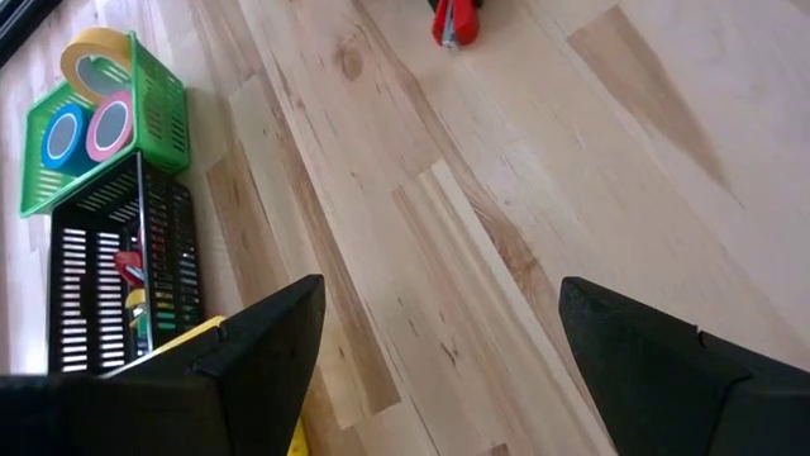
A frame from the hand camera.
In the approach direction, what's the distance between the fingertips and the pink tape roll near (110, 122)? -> Around 23.6 cm forward.
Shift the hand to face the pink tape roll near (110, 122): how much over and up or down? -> You'd go 24.8 cm to the left and 2.7 cm up.
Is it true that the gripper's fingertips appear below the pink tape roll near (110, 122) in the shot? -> Yes.
